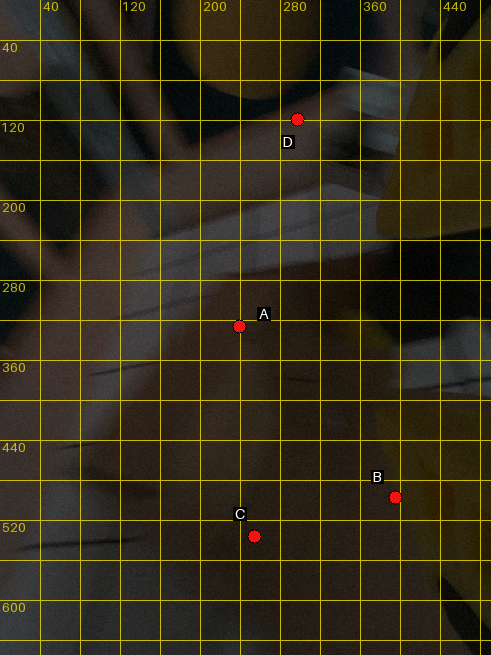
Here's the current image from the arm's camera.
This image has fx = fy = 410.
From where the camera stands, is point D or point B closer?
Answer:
Point B
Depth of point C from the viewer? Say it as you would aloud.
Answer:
Thirty centimetres
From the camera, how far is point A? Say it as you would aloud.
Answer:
Twenty-two centimetres
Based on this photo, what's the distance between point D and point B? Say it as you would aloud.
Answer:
Fifty-three centimetres
